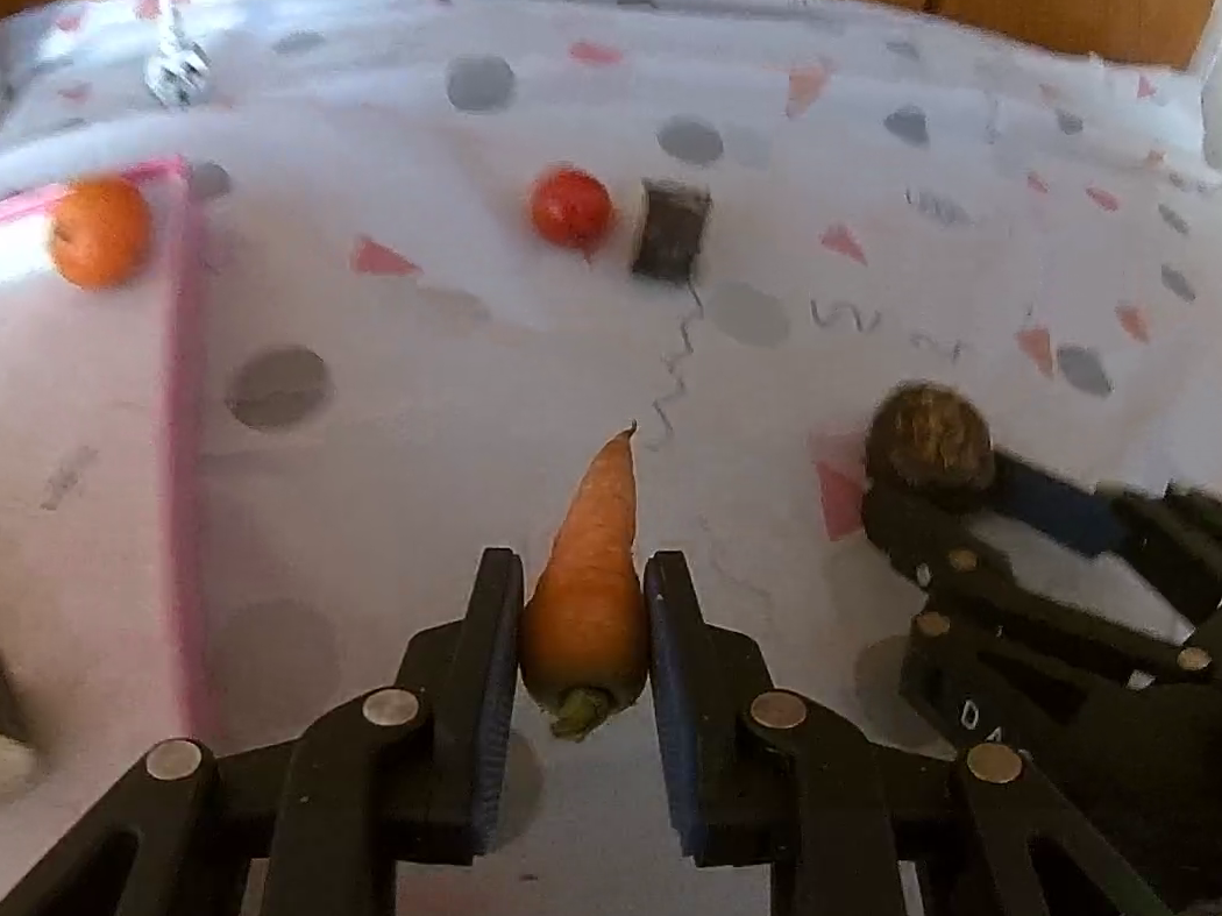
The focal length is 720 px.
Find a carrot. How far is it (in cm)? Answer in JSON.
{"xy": [591, 582], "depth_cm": 11.4}
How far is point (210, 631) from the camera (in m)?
0.144
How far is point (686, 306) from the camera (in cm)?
24.0
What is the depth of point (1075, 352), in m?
0.254
